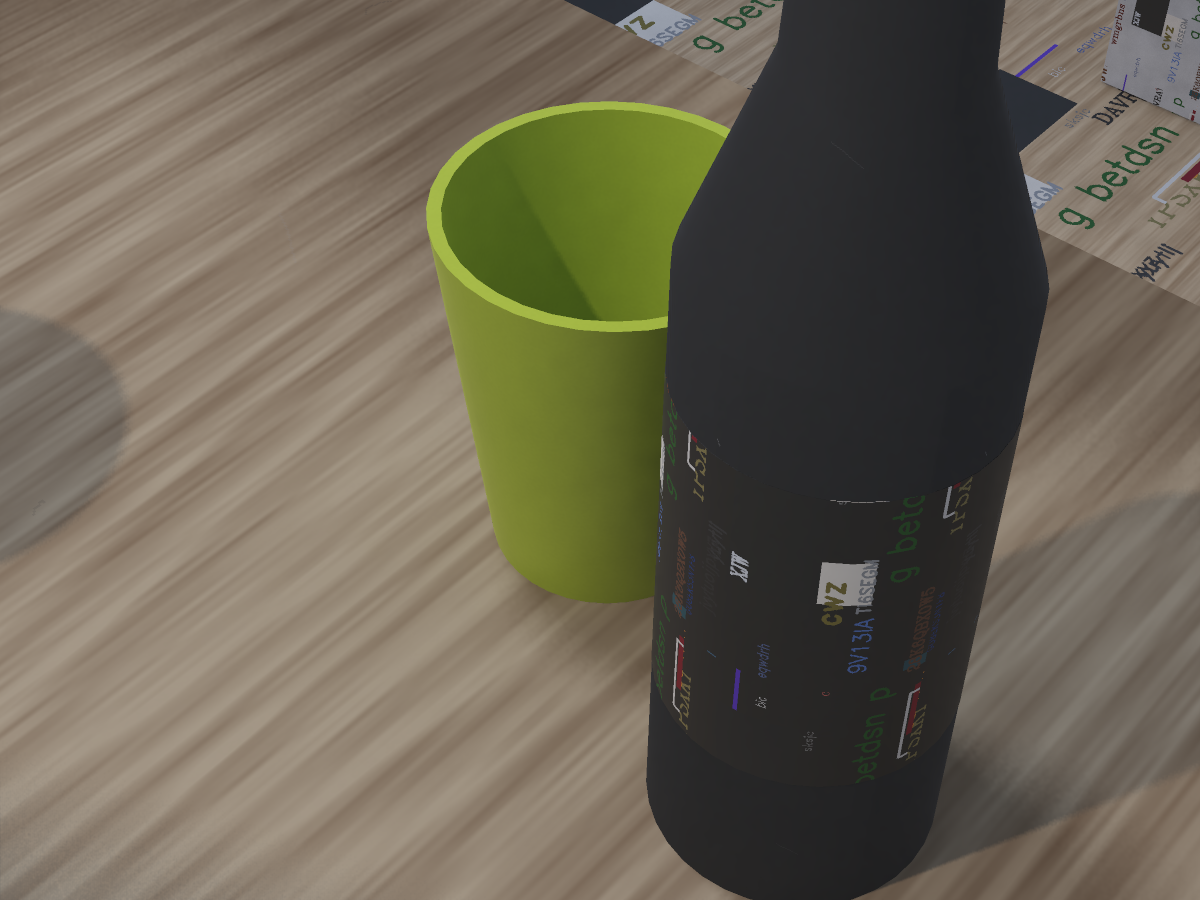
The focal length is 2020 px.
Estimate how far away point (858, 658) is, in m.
0.343
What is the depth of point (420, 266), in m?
0.535
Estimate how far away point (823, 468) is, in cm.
31.1
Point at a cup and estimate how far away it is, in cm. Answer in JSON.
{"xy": [557, 380], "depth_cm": 39.4}
